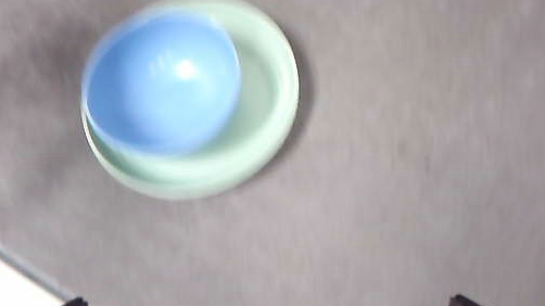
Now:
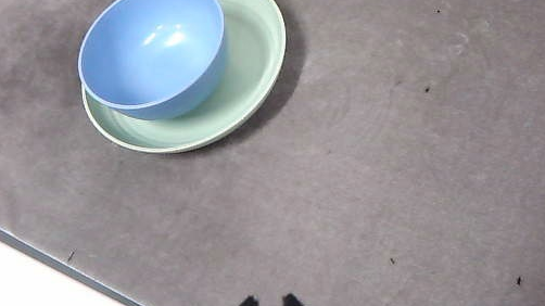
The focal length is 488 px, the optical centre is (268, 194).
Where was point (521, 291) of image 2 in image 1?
out of view
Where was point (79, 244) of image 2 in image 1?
[72, 270]
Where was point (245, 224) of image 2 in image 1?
[239, 275]
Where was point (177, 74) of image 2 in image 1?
[183, 104]
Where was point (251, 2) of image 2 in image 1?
[266, 39]
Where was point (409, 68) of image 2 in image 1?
[414, 138]
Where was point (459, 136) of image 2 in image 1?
[451, 218]
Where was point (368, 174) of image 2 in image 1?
[362, 243]
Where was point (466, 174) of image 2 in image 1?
[452, 258]
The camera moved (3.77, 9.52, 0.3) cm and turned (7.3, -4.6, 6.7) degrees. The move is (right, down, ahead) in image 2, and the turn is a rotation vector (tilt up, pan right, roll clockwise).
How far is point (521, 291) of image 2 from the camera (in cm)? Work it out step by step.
In image 1: out of view, so can't triangulate
Estimated depth ≈ 32.4 cm
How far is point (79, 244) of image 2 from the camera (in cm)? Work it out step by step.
In image 1: (72, 270)
Lens distortion: small
With the camera's turn undone = (72, 270) rotated by (-7.3, 4.6, -6.7) degrees = (125, 353)
Shift in y = 353 − 244 = 109 px
Pixels from centre = 353 − 194 = 159 px
Depth = (focal length × move down − pixels from centre × move ahead) ÷ shift = (488 × 9.52 − 159 × 0.3) ÷ 109 = (4645.76 − 47.7) ÷ 109 = 4598.06 ÷ 109 = 42.2 cm
